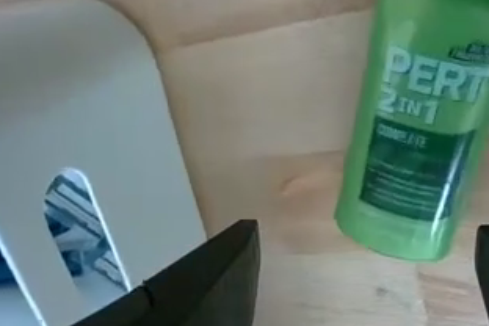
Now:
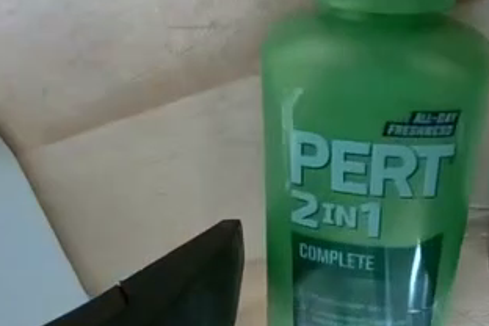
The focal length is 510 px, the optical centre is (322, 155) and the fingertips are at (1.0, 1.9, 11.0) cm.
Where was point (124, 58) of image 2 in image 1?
out of view
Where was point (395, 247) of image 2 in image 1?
[442, 134]
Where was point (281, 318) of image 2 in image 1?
[353, 180]
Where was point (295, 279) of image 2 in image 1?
[370, 149]
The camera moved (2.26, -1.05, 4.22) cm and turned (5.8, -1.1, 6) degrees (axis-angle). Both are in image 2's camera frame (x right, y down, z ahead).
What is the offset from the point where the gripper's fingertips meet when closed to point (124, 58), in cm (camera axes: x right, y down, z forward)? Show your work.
Same point in image 1: out of view, so can't triangulate
Depth by eye ≈ 10.7 cm
Right of the camera = (x − centre x) × depth / focal length = (124 − 322) × 10.7 / 510 = -4.2 cm
Down from the camera = (y − centre y) × depth / focal length = (58 − 155) × 10.7 / 510 = -2.0 cm
From the fingertips = (right, down, depth) − fingertips = (-4.2, -2.0, 10.7) − (1.0, 1.9, 11.0) = (-5.2, -3.9, -0.3) cm
Between the fingers? no
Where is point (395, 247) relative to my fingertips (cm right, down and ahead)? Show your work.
Same point in image 1: (442, 134)
Lens distortion: small
With the camera's turn undone = (442, 134) rotated by (-5.8, 1.1, -6) degrees = (452, 173)
Parallax in y = 173 − 247 = -74 px
Pixels from centre = 173 − 155 = 18 px
Depth = (focal length × move down − pixels from centre × move ahead) / parallax = (510 × (-1.05) − 18 × 4.22) / (-74) = (-535.5 − 75.96) / (-74) = -611.46 / (-74) = 8.3 cm
Right of the camera = (x − centre x) × depth / focal length = (395 − 322) × 8.3 / 510 = 1.2 cm
Down from the camera = (y − centre y) × depth / focal length = (247 − 155) × 8.3 / 510 = 1.5 cm
From the fingertips = (right, down, depth) − fingertips = (1.2, 1.5, 8.3) − (1.0, 1.9, 11.0) = (0.2, -0.4, -2.7) cm
Between the fingers? maybe
